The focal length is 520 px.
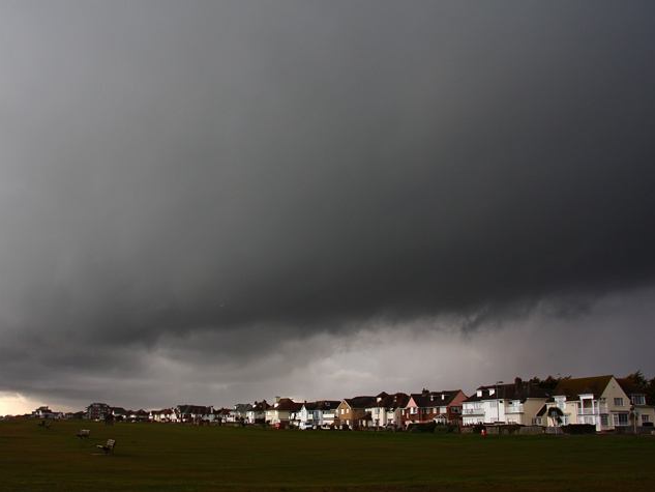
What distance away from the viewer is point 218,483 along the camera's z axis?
23448 mm

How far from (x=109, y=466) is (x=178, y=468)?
3.99m

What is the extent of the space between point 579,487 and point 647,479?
5.41 m

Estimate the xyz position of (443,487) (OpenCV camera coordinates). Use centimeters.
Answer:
(492, 1034, 2257)

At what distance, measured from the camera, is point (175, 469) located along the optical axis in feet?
97.2

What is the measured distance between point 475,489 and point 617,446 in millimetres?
40371

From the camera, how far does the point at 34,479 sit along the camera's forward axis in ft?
74.0

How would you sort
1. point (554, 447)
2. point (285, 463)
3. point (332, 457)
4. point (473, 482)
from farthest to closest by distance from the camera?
point (554, 447), point (332, 457), point (285, 463), point (473, 482)

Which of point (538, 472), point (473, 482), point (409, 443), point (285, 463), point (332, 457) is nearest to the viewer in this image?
point (473, 482)

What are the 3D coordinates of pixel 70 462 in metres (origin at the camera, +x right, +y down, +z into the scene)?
(-15.97, 13.49, 31.42)

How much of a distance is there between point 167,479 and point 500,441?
173 ft

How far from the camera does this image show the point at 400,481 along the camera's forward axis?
25.1 metres

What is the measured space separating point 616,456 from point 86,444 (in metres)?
47.8

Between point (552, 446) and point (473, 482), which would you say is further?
point (552, 446)

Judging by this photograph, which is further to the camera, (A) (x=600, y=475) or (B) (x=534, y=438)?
(B) (x=534, y=438)

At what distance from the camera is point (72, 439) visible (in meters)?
60.0

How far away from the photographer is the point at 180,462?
114 ft

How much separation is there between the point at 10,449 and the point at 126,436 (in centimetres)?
3512

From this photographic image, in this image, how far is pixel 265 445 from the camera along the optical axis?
5821cm

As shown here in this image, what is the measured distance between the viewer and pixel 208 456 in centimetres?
4135

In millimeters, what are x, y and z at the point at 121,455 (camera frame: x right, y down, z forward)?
(-15947, 16216, 39311)

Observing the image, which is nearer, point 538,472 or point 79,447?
point 538,472
